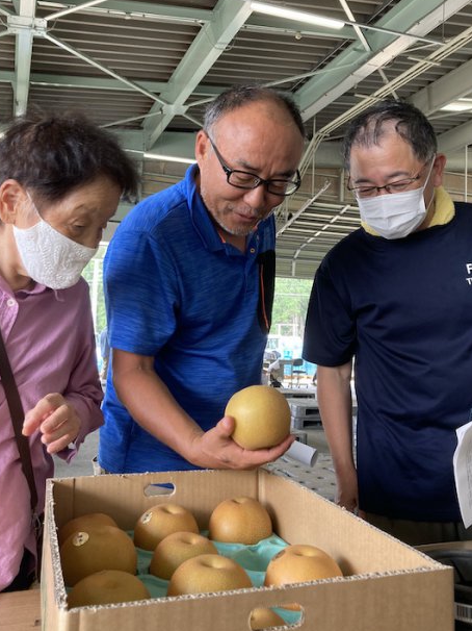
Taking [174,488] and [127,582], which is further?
[174,488]

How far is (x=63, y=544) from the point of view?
1.00 m

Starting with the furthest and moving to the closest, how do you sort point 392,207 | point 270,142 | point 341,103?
point 341,103, point 392,207, point 270,142

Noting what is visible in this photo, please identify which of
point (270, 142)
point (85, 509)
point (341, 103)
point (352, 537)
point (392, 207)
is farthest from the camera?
point (341, 103)

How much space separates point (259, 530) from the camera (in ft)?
3.75

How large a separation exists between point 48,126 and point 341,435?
4.04 feet

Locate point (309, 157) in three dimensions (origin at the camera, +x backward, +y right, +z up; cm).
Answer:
(-989, 111, 238)

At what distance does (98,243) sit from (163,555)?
64 cm

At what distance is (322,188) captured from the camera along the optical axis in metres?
11.0

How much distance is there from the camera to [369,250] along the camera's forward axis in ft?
6.37

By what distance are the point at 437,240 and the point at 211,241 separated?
716 millimetres

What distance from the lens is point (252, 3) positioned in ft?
17.0

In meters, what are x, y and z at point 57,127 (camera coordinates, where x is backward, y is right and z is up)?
(-1.28, -0.35, 0.37)

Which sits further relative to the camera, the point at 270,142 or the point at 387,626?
the point at 270,142

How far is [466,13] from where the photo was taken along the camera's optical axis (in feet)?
22.0

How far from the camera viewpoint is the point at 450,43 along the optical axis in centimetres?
606

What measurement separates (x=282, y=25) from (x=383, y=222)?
18.3 ft

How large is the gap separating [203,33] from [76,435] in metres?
6.38

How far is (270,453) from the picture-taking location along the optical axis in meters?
1.19

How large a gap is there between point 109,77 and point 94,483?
26.1ft

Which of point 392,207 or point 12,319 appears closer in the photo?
point 12,319

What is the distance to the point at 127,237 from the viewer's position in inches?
59.0

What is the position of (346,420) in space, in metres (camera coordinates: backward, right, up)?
(-2.02, 0.34, -0.32)
